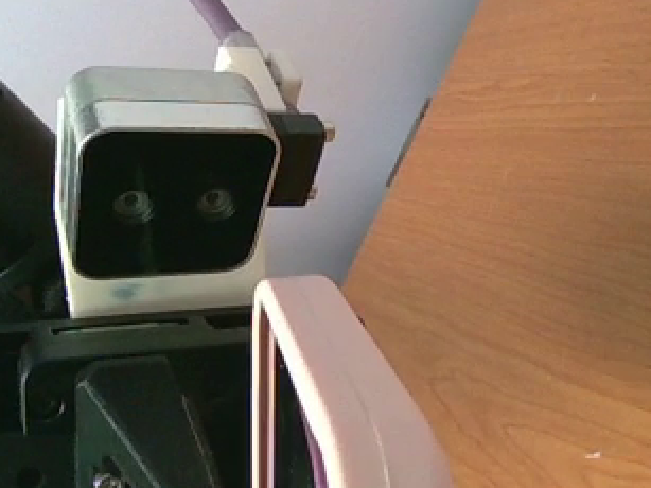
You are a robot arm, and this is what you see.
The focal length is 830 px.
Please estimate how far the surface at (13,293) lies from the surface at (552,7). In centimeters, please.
42.8
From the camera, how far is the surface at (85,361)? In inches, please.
7.4
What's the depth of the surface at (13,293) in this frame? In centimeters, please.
25.5
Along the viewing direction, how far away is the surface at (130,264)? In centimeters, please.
18.8
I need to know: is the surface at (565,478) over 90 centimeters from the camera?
no
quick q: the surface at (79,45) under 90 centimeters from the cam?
yes
